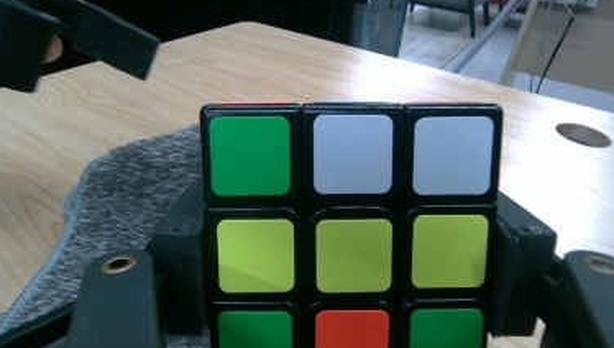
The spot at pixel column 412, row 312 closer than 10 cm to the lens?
yep
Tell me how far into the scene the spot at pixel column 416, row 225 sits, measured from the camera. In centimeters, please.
roughly 7.5 cm
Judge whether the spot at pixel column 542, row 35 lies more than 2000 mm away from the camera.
nope
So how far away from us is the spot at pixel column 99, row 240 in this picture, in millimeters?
roughly 176 mm
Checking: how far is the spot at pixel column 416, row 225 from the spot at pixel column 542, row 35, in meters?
roughly 1.570 m
